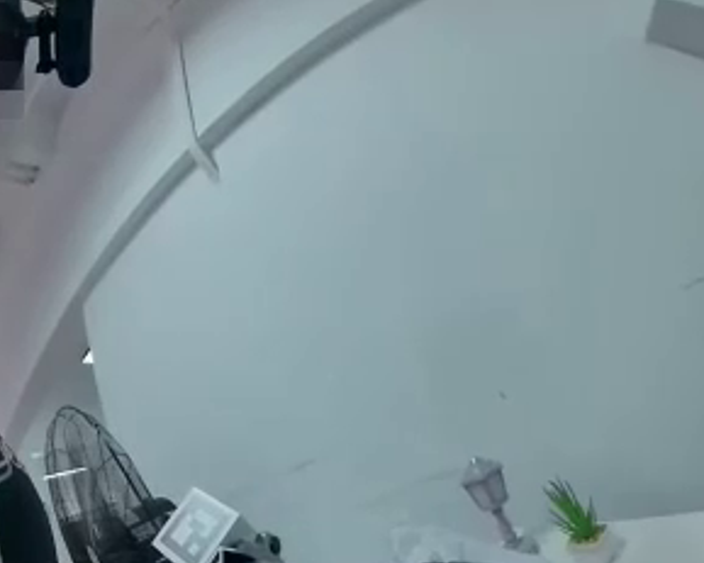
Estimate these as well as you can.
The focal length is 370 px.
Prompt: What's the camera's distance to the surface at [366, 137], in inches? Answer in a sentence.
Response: The surface at [366, 137] is at a depth of 37.1 in.

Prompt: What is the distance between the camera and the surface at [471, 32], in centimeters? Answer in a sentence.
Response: The estimated depth of the surface at [471, 32] from the camera is 85.5 cm.

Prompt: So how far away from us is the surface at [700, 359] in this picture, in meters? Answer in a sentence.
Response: The camera sees the surface at [700, 359] at a depth of 0.476 m.

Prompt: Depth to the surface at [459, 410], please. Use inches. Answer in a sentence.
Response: The surface at [459, 410] has a depth from the camera of 27.8 in.

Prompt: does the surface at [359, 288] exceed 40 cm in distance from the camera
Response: yes

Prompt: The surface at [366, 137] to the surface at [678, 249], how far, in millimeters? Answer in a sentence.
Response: Measured point to point, the surface at [366, 137] and the surface at [678, 249] are 754 mm apart.

